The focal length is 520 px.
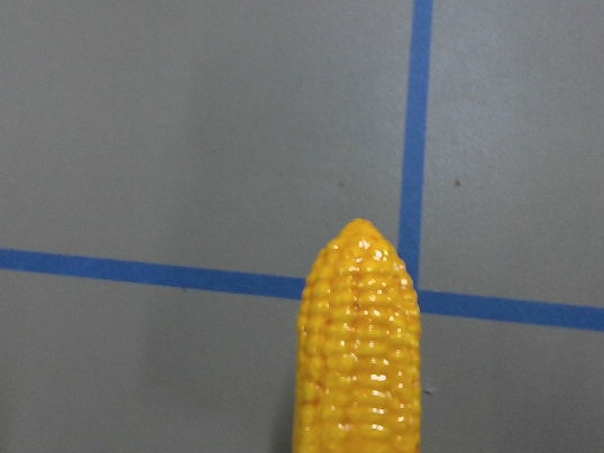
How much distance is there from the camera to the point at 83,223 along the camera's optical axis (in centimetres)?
25.6

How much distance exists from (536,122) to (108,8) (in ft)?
0.76

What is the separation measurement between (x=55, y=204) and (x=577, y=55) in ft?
0.88

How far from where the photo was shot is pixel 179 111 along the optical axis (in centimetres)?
26.7

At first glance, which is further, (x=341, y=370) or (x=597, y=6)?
(x=597, y=6)

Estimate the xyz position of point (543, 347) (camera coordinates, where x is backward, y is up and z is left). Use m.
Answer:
(-0.219, -0.052, -0.103)

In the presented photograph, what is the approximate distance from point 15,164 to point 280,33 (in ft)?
0.50

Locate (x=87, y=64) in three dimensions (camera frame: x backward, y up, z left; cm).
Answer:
(-28.0, 8.7, 11.5)

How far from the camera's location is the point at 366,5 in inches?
10.79

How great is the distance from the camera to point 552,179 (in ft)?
0.79

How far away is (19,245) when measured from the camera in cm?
25.6

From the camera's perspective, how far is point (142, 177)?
0.26 m

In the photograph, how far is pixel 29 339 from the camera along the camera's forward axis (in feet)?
0.80

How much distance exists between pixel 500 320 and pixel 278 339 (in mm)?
97

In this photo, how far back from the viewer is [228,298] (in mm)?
239

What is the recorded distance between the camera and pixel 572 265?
0.23 meters

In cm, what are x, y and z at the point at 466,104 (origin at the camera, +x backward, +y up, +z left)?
(-25.4, 5.9, -8.0)

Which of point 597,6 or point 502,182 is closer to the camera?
point 502,182

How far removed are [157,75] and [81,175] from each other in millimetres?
65

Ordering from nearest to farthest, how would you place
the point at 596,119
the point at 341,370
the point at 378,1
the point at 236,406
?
the point at 341,370 → the point at 236,406 → the point at 596,119 → the point at 378,1

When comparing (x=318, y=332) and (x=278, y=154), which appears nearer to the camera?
(x=318, y=332)

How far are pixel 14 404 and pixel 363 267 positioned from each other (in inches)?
7.37

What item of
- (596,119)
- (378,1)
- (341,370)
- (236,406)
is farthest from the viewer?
(378,1)
